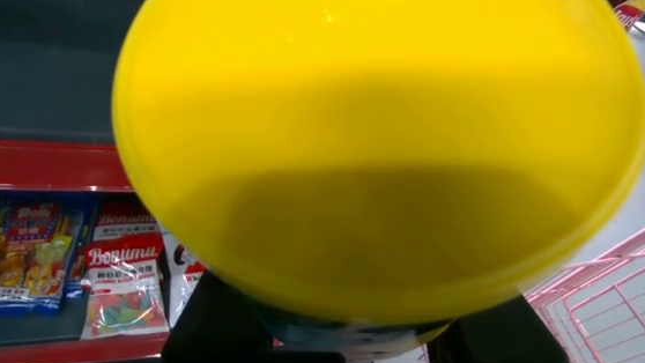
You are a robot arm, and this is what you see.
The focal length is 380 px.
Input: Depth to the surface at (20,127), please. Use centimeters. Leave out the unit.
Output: 28.9
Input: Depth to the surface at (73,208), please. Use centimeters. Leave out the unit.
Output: 68.0
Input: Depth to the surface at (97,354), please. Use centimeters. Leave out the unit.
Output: 57.3
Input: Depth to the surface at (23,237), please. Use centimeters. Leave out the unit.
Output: 61.8
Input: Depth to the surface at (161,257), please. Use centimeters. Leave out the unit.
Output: 65.7
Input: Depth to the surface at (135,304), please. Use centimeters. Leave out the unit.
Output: 61.0
